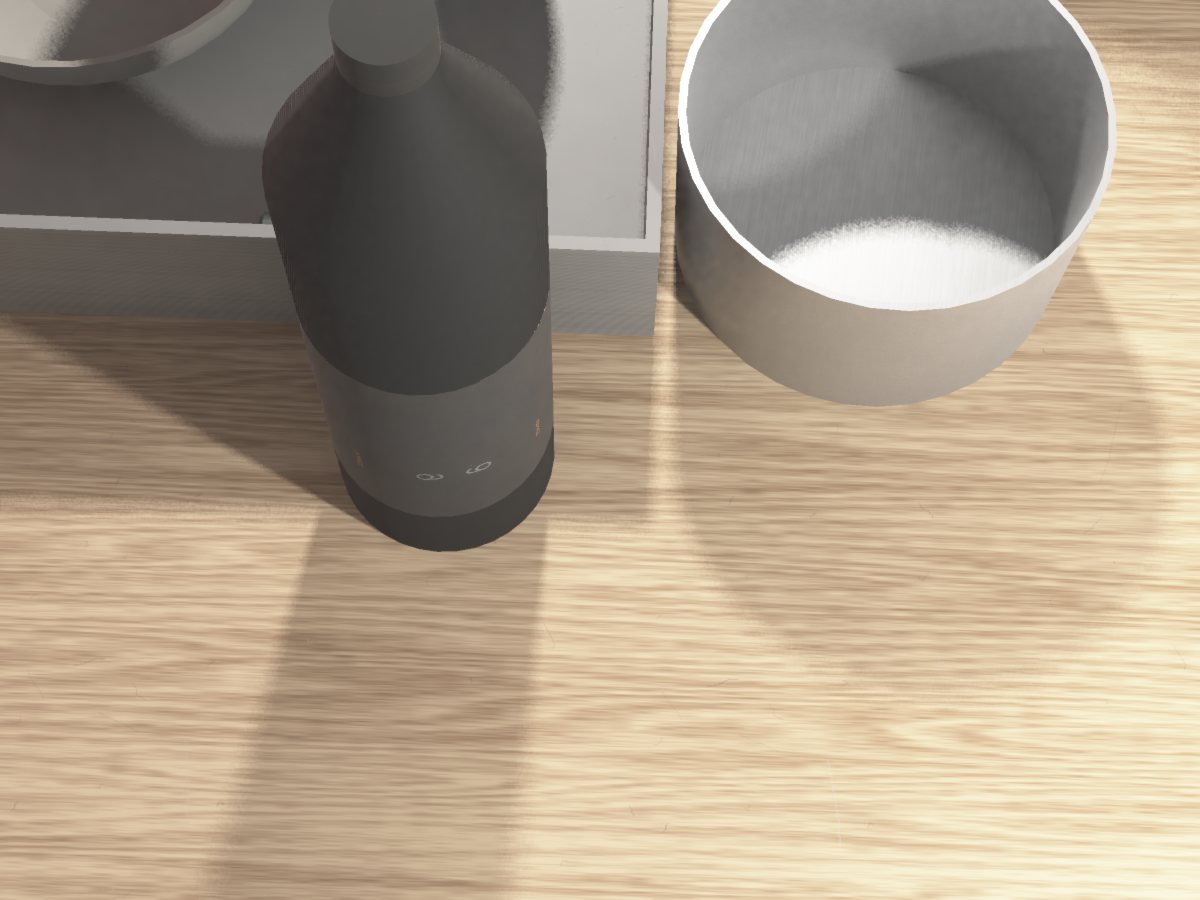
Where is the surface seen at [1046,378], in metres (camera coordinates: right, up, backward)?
(0.186, 0.030, -0.889)

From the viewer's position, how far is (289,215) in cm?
64.4

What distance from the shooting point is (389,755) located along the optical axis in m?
0.825

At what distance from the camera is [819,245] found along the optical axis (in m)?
0.907

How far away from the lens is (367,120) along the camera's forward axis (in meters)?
0.606

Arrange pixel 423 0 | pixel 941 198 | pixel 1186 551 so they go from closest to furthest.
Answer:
pixel 423 0
pixel 1186 551
pixel 941 198

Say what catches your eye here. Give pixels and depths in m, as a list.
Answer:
- pot (885, 185): 0.919 m

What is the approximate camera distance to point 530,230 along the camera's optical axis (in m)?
0.657

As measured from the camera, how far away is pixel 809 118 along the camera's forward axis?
931mm

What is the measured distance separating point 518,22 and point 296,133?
1.100 feet

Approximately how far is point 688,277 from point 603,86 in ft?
0.344

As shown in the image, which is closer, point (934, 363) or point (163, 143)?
point (934, 363)

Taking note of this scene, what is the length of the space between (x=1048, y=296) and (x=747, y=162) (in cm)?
14.7

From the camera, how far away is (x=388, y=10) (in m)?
0.588

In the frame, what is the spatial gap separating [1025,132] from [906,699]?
25.6cm

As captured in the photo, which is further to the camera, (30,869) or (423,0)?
(30,869)

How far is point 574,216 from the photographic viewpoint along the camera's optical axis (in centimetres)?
91.3

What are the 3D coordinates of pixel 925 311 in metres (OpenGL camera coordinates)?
(0.121, 0.052, -0.796)
